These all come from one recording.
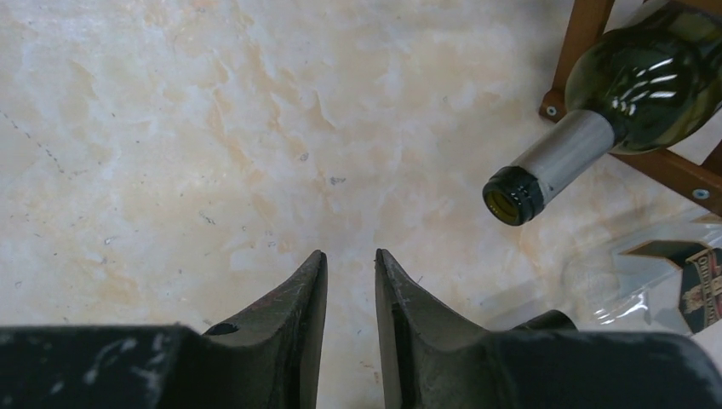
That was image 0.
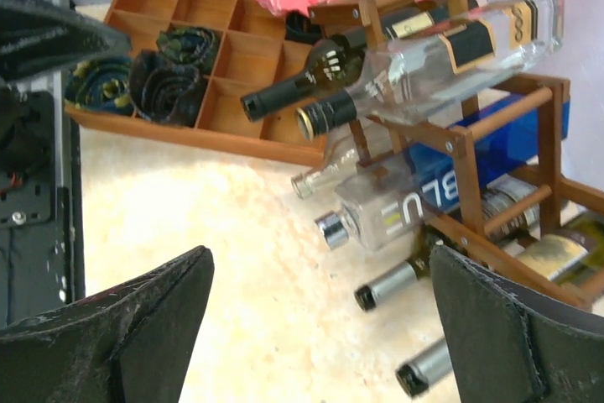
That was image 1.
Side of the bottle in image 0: right.
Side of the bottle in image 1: right.
